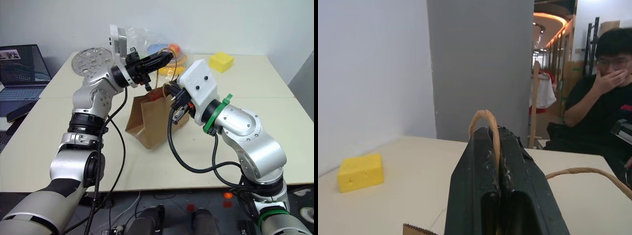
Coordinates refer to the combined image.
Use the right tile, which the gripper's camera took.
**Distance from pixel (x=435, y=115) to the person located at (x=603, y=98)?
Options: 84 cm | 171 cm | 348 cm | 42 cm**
84 cm

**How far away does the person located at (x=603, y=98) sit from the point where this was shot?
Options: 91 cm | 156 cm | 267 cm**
91 cm

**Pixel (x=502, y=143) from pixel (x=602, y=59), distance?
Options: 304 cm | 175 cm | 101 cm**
101 cm

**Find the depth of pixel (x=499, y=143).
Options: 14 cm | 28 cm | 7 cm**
7 cm

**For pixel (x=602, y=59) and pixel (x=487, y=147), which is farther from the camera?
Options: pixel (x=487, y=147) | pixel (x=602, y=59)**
pixel (x=602, y=59)

